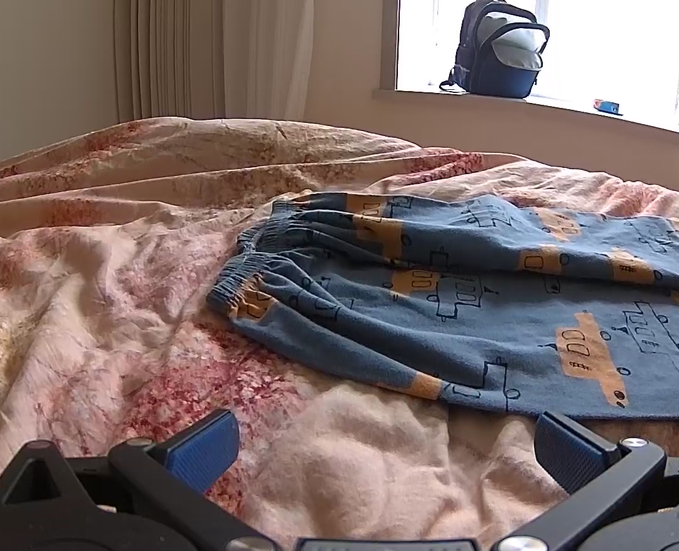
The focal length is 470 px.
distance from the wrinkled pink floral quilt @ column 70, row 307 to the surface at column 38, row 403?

Looks like 12 cm.

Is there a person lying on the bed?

No, nobody is there.

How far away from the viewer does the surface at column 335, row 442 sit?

That's 22 cm.

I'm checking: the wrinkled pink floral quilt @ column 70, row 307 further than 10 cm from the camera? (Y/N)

Y.

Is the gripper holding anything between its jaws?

No, the jaws are open with nothing held between them.

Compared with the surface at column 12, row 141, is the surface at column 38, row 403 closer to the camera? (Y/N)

Y.

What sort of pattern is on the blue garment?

It has orange patches and dark outline drawings that look like simple vehicles.

